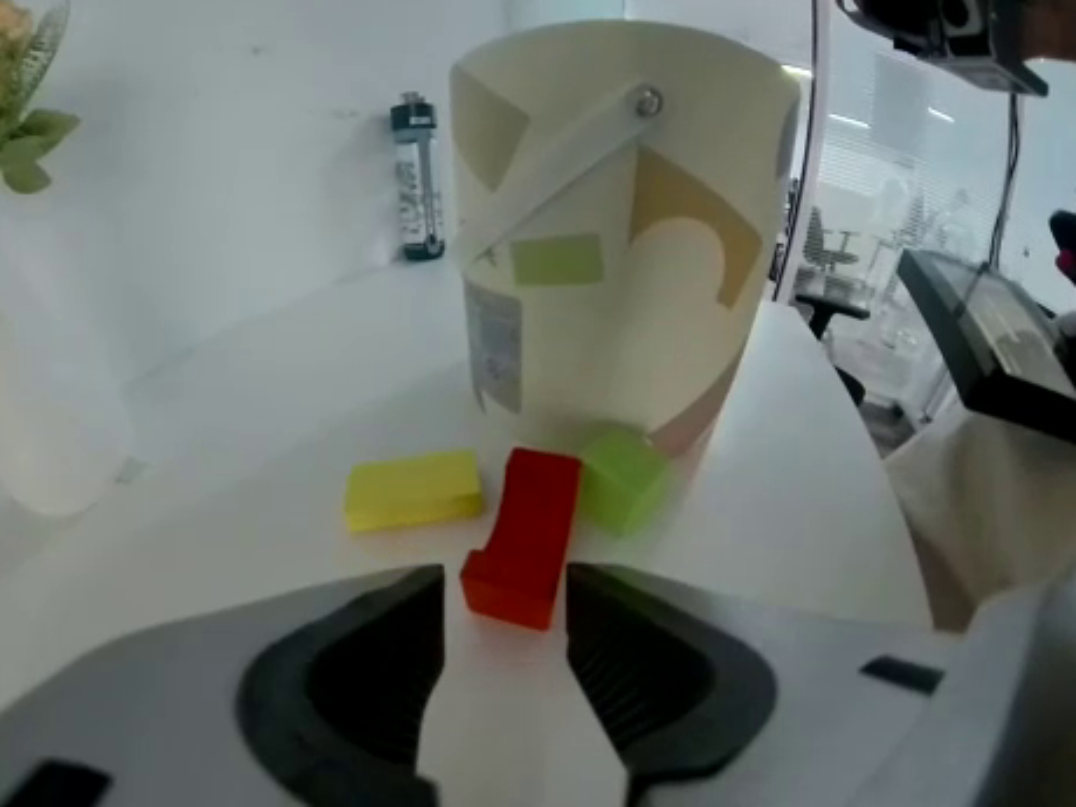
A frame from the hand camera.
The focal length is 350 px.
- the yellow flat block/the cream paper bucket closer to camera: the cream paper bucket
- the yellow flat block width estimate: 3.3cm
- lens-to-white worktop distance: 17.1cm
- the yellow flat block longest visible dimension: 6.1cm
